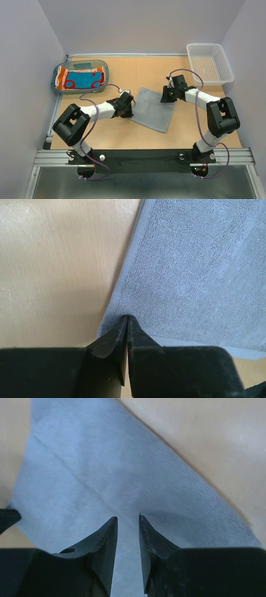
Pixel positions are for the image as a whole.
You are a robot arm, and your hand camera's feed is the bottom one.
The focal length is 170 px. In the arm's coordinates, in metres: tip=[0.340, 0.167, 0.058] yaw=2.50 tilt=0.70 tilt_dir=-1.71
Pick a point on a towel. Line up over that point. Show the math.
Towel: pixel (104, 468)
Going straight down, the gripper lands at: (136, 512)
Gap right in the image ≈ -0.037 m
Gap up in the image ≈ 0.043 m
Image right, in the arm's axes = (cos(yaw), sin(yaw)) = (cos(2.50), sin(2.50)) = (-0.801, 0.598)
Image up, in the arm's axes = (-sin(yaw), cos(yaw)) = (-0.598, -0.801)
Move = gap right · image right + gap up · image up = -0.037 · (-0.801, 0.598) + 0.043 · (-0.598, -0.801) = (0.004, -0.057) m
Goal = tip + move = (0.340, 0.167) + (0.004, -0.057) = (0.344, 0.110) m
Length of the move = √(0.004² + (-0.057)²) = 0.057 m
Lined up already (within 0.02 m)? 0.057 ≥ 0.02, so no
